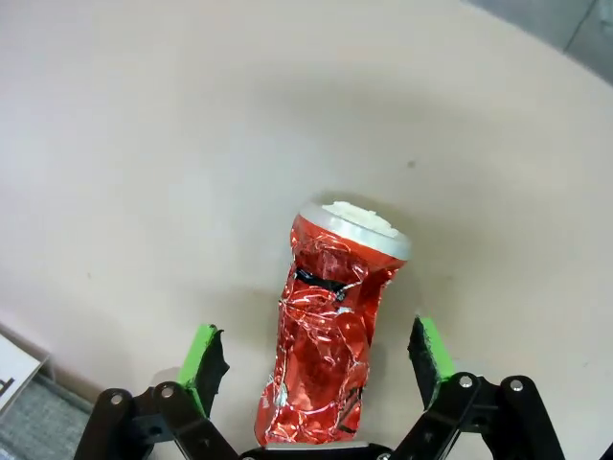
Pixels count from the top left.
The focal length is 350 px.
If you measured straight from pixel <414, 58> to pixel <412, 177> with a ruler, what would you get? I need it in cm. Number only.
6.0
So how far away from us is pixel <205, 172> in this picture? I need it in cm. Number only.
17.1
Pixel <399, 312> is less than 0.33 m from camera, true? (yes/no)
yes
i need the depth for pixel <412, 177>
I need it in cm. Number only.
16.2
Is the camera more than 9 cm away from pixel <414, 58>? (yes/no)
yes
